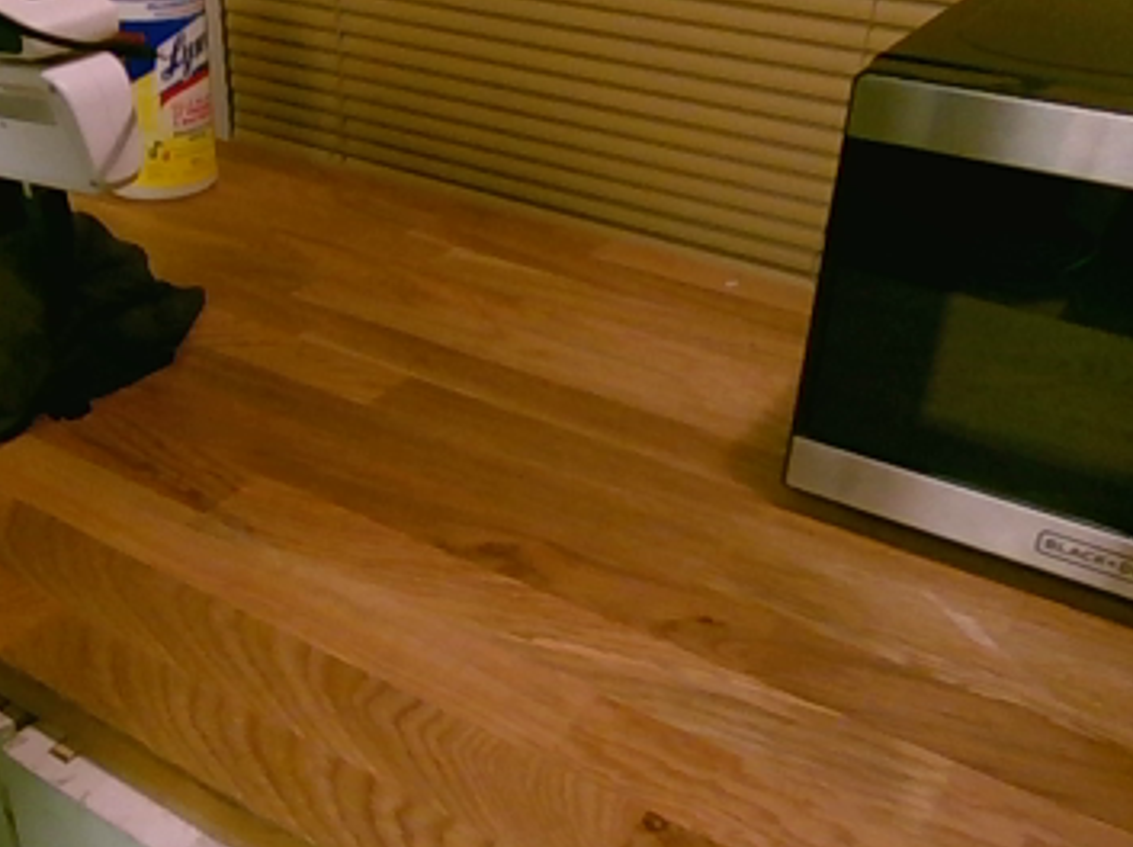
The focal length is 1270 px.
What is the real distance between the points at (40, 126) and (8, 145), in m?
0.04
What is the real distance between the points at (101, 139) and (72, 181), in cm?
3.8
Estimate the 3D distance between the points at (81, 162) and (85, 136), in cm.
1.9
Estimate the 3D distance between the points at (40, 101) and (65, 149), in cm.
3.0
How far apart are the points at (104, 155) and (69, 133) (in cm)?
2.5
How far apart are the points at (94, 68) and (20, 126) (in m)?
0.07
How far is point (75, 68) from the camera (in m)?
0.68
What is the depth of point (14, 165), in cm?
74.3
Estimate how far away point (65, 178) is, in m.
0.72
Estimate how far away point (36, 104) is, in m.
0.71
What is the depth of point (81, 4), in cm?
68.7
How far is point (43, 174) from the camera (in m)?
0.73
